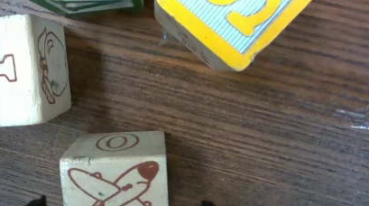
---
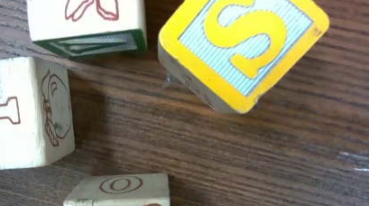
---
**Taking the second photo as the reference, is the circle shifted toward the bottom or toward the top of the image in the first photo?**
Toward the top.

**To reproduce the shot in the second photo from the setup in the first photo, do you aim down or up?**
Up.

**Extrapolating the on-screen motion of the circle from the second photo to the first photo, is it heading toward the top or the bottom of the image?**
The top.

